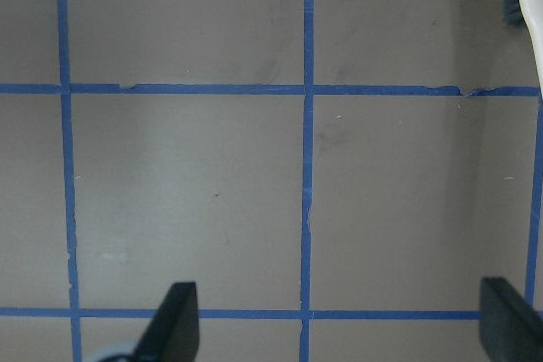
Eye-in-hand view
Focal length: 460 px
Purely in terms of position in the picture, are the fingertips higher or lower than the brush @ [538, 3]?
lower
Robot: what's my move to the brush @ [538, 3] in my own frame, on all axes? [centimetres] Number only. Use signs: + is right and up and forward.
(19.5, 14.0, 25.7)
